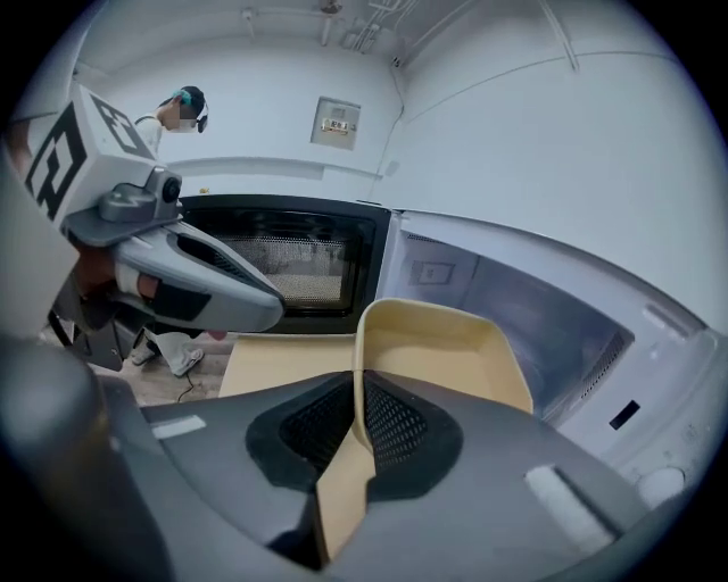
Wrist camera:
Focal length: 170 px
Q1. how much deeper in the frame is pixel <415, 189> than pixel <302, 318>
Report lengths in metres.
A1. 1.126

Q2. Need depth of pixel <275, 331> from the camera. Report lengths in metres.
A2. 0.284

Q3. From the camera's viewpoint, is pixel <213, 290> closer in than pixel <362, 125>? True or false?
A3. true

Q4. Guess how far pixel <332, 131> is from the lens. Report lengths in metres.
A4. 1.431

